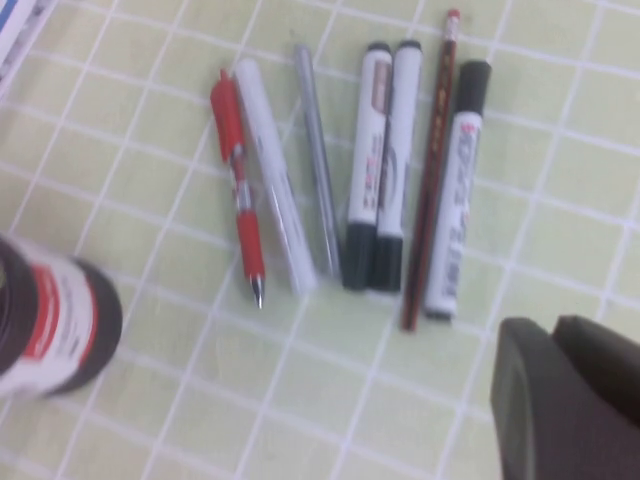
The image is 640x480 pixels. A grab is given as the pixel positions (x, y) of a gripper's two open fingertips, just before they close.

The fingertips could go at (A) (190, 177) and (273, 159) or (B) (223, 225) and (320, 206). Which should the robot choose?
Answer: B

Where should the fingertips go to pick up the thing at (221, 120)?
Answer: [[216, 179], [298, 154]]

